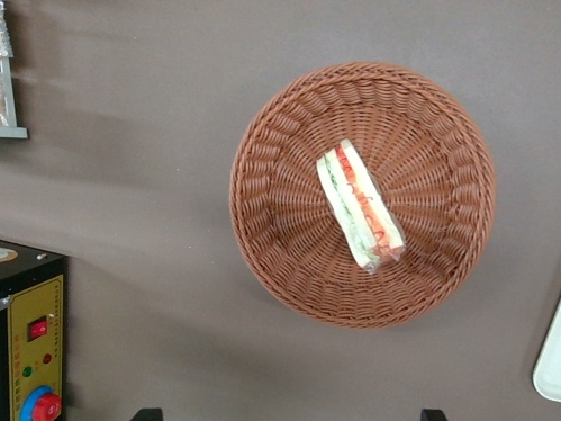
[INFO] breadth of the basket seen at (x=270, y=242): 29.1cm
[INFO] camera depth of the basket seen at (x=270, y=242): 54.3cm
